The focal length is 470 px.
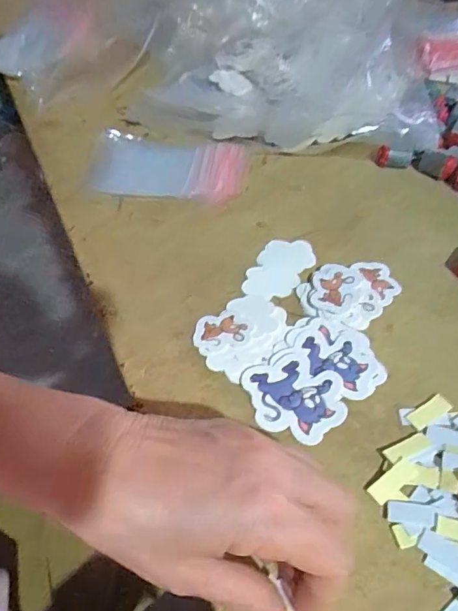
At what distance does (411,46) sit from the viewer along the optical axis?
553 mm

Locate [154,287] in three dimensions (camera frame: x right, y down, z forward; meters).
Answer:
(-0.056, -0.012, 0.355)

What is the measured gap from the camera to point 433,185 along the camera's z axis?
16.50 inches

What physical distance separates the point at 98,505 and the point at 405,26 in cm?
60.1

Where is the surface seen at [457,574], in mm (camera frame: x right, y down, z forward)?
(111, 131, 219)

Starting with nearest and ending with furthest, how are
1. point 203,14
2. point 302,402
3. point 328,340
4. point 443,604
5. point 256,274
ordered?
1. point 443,604
2. point 302,402
3. point 328,340
4. point 256,274
5. point 203,14

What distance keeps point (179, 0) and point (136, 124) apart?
0.584 ft

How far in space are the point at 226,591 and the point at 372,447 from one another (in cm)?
12.2

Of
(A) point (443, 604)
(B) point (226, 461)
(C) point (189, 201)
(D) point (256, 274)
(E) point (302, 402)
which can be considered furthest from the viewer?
(C) point (189, 201)

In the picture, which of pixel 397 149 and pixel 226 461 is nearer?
pixel 226 461

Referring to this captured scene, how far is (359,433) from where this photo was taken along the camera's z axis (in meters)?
0.274

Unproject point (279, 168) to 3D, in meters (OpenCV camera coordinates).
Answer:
(0.045, -0.120, 0.440)

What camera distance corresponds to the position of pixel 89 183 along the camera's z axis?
433 mm

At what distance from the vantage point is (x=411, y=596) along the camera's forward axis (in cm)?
21.6

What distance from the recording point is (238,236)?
384mm

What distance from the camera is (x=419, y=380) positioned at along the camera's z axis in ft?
0.964

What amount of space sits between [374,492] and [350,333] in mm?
106

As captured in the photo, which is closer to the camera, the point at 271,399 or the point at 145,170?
the point at 271,399

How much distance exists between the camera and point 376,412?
28.2 cm

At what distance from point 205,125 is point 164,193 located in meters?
0.098

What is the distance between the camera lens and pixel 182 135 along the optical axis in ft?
1.561

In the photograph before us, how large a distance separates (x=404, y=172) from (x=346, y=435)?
0.873 ft

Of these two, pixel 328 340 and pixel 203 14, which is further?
pixel 203 14
